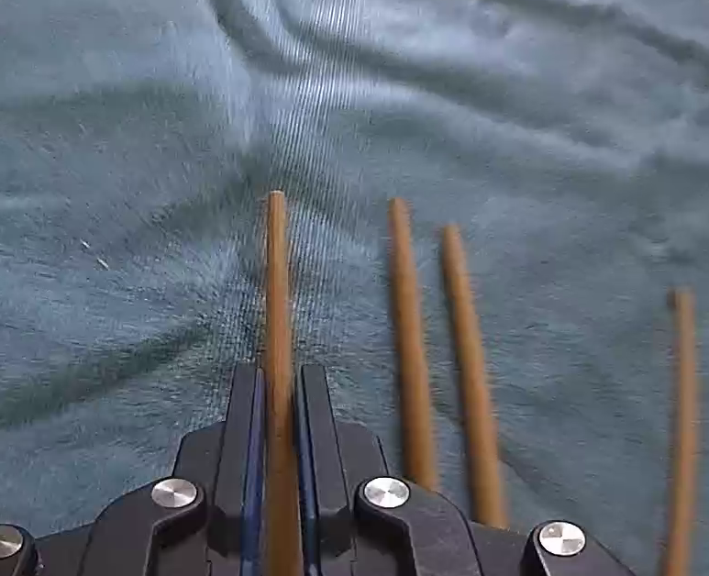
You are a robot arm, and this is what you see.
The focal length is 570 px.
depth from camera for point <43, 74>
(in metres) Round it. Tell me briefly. The depth is 0.16 m.
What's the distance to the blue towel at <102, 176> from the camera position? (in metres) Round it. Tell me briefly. Close to 0.15 m.
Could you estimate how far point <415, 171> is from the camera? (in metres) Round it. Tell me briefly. It's 0.18 m away.
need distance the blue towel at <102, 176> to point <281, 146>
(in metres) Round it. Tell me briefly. My estimate is 0.06 m.
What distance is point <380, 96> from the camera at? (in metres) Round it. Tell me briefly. Point <380, 96> sits about 0.19 m away.
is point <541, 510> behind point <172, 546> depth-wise yep
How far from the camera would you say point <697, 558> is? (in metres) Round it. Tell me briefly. Roughly 0.15 m from the viewpoint.
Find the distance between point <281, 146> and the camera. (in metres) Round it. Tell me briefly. The depth is 0.17 m.
